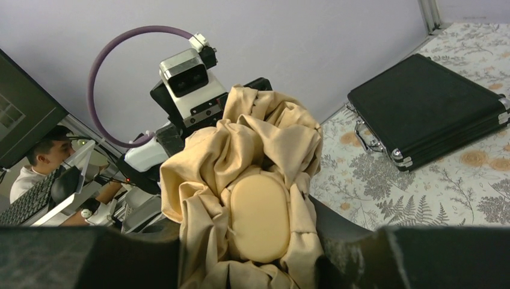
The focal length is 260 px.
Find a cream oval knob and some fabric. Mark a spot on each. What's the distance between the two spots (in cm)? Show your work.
Cream oval knob: pixel (260, 217), depth ≈ 8.0 cm
Fabric: pixel (265, 138), depth ≈ 8.9 cm
Offset in the image plane ≈ 2.5 cm
Depth offset = 8.9 − 8.0 = 0.9 cm
Total distance = √(offset in the image plane² + depth offset²) = √(2.5² + 0.9²) = 2.7 cm
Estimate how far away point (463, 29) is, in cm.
72.1
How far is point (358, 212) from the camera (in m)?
0.537
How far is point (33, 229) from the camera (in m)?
0.034
